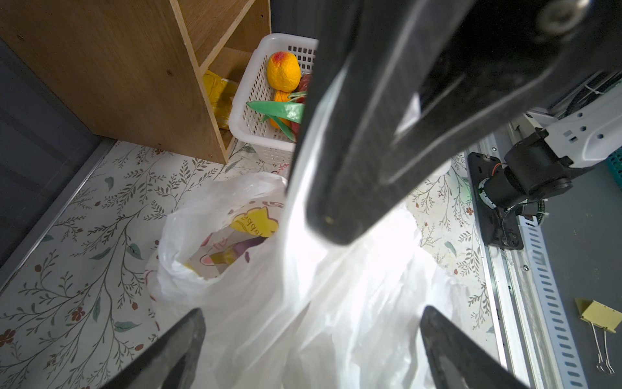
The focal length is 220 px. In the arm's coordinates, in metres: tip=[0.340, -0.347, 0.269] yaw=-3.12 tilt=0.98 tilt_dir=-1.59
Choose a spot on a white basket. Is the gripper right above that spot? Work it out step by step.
White basket: at (273, 146)
Going straight down, the gripper lands at: (298, 325)
Gap right in the image ≈ -0.042 m
Gap up in the image ≈ 0.213 m
Image right, in the arm's axes = (cos(yaw), sin(yaw)) = (cos(-3.12), sin(-3.12)) = (-1.000, -0.022)
Image up, in the arm's axes = (-sin(yaw), cos(yaw)) = (0.022, -1.000)
Move = gap right * image right + gap up * image up = -0.042 * (-1.000, -0.022) + 0.213 * (0.022, -1.000) = (0.047, -0.212) m
New position = tip + move = (0.340, -0.347) + (0.047, -0.212) = (0.387, -0.559) m
Distance to move = sqrt(0.047^2 + (-0.212)^2) = 0.217 m
Lined up (within 0.02 m)? 0.217 >= 0.02, so no
